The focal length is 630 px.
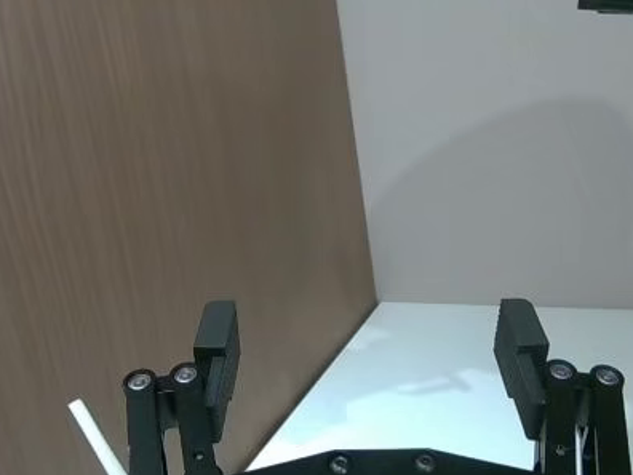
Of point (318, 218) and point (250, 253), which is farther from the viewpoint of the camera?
point (318, 218)

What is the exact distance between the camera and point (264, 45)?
0.592m

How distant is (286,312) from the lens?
2.092ft

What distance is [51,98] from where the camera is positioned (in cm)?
37.3

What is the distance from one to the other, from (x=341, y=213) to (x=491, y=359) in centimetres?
23.8

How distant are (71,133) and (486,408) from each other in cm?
43.4

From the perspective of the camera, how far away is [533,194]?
736mm

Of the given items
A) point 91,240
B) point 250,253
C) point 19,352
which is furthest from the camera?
point 250,253

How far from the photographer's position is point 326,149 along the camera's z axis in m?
0.722

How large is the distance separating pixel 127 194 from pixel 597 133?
517mm

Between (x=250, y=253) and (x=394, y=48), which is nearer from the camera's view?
(x=250, y=253)

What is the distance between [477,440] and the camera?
0.552 metres

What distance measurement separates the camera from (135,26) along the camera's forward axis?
43.3cm

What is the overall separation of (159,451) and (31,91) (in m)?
0.278

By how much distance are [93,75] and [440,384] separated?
0.443 meters

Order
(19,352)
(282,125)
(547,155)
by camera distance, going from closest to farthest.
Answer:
(19,352) < (282,125) < (547,155)

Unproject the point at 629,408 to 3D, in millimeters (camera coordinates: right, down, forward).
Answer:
(280, 153, 560)

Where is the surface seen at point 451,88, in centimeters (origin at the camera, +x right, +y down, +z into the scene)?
(16.0, -17.6, 72.7)

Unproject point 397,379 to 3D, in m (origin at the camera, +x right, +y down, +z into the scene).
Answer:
(0.086, 0.149, 0.670)

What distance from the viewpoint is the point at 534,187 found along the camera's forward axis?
0.732m

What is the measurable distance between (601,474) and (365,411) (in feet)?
1.621

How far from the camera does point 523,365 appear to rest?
6.38 inches

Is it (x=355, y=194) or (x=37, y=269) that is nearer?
(x=37, y=269)
